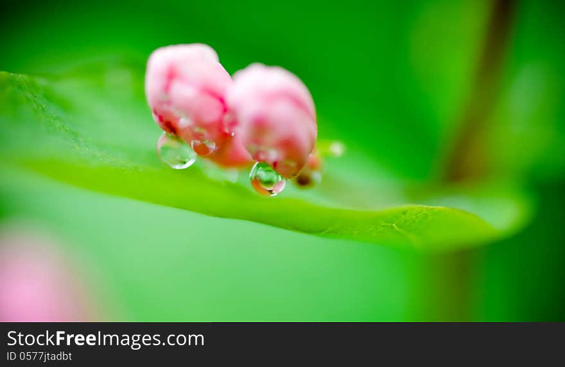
Prompt: How far is the water droplet @ column 175, row 151 away from the pair of pink buds @ column 232, row 114? Answer in centimetres.
Response: 0.6 centimeters or so.

Prompt: Less than 4 centimeters between the lens and the pair of pink buds @ column 232, row 114? (yes/no)
Response: no

Prompt: How far apart are the pink flower bud @ column 194, row 100 and the surface at column 189, row 180 in real space, point to point? Answer in centimetres.
Response: Roughly 1.1 centimeters.

Prompt: I need the actual distance from the surface at column 238, row 203 to the surface at column 260, row 111, not the on-screen one. Answer in centimetres.
Response: 1.3 centimeters or so.

Prompt: The water droplet @ column 175, row 151 is how far from the camera? Answer in centimetres.
Response: 7.5 centimeters, roughly.

Prompt: Tell me the distance between the camera and the surface at column 189, row 180. Answer in centimetres.
Response: 8.0 centimeters, roughly.

Prompt: Is it more than 20 centimeters from the camera to the pink flower bud @ column 194, row 100? (yes/no)
Response: no

